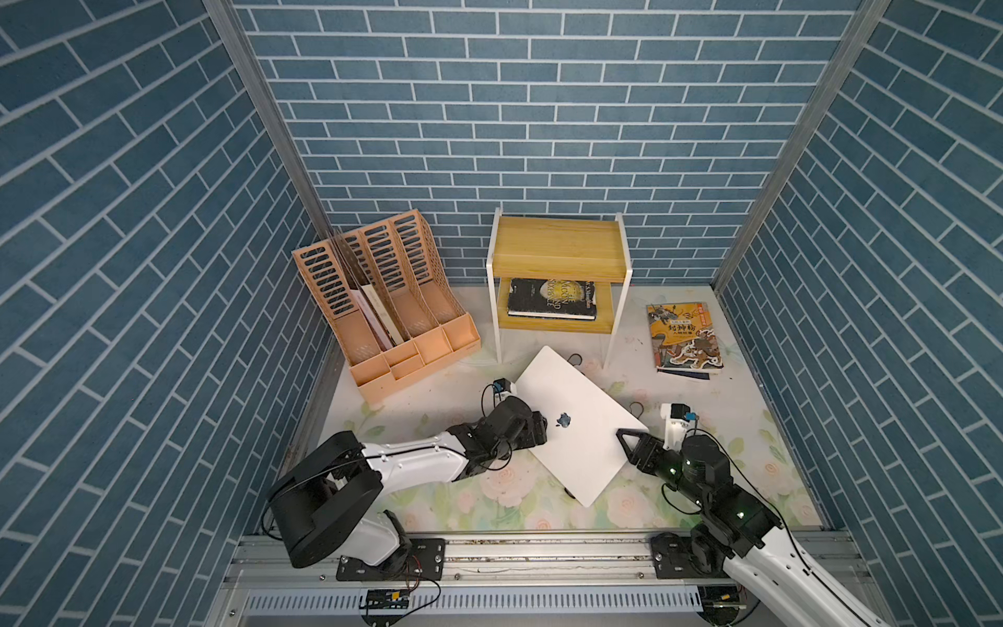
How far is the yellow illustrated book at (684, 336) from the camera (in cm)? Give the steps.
Opposite edges: (652, 339), (715, 333)
Real span ≈ 17.2 cm
Span in the image = √((715 − 652)² + (339 − 333)²) = 63 px
Focal length ≈ 380 px
Distance = focal length × real span ÷ span in the image = 380 × 17.2 ÷ 63 = 103.7 cm
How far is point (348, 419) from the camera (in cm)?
94.5
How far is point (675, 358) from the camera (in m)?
1.039
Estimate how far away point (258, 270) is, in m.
0.827
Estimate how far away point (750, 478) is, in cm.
85.6
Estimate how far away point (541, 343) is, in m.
1.094
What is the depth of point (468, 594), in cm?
71.6
